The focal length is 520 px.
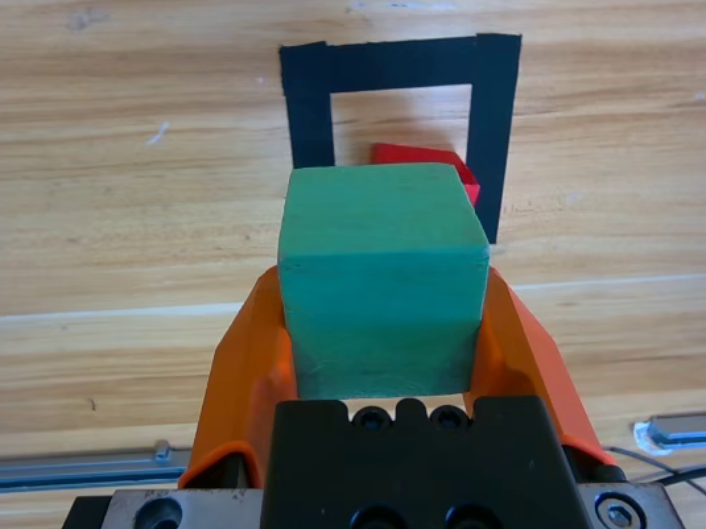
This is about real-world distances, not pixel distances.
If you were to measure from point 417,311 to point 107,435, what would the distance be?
0.299m

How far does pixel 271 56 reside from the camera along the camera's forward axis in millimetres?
216

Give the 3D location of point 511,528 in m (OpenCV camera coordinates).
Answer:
(0.019, 0.032, 0.063)

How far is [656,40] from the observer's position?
0.221 m

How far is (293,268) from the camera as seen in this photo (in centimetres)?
10.3

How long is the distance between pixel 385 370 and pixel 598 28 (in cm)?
18.6

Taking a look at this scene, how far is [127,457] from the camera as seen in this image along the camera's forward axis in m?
0.337

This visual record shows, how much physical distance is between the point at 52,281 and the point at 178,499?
234 millimetres

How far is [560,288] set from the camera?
289 mm

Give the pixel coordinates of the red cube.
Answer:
(412, 155)

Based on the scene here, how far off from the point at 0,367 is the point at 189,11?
9.17 inches

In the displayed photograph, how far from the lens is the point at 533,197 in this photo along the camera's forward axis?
258mm

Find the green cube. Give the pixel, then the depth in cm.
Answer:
(383,273), 10.3 cm

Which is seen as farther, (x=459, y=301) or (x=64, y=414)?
(x=64, y=414)

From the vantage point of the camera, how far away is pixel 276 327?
111mm

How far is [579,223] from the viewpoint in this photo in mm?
268

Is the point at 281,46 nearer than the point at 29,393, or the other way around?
the point at 281,46

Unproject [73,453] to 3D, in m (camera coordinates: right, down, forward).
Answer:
(-0.184, 0.124, 0.339)

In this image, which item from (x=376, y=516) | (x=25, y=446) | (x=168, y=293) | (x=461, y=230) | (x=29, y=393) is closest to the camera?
(x=376, y=516)
